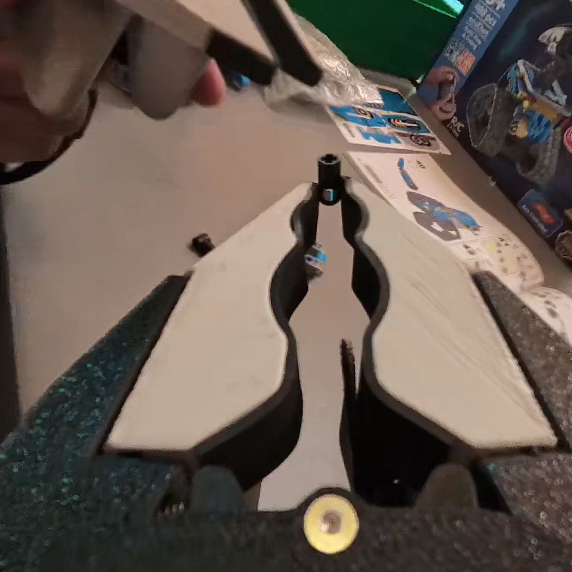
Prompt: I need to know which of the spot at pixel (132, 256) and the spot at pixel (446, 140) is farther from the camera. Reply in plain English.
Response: the spot at pixel (446, 140)

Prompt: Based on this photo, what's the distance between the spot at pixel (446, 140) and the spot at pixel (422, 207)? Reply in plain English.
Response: That's roughly 20.6cm.

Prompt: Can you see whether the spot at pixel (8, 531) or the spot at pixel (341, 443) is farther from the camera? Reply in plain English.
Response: The spot at pixel (341, 443), I'd say.

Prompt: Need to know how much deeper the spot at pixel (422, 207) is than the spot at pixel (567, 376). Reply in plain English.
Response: About 32.6cm further away.

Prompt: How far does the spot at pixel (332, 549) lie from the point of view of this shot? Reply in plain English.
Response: Maybe 5.4cm.

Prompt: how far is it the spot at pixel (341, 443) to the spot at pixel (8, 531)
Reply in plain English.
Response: It's about 19.0cm.

